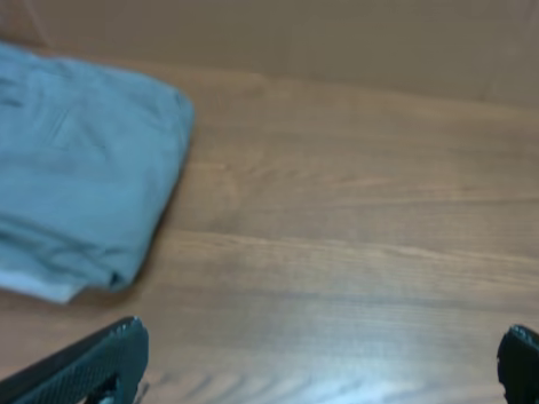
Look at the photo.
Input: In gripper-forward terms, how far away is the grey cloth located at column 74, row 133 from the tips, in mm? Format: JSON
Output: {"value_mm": 308}
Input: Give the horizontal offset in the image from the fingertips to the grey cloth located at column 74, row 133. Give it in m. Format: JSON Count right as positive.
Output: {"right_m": -0.263}
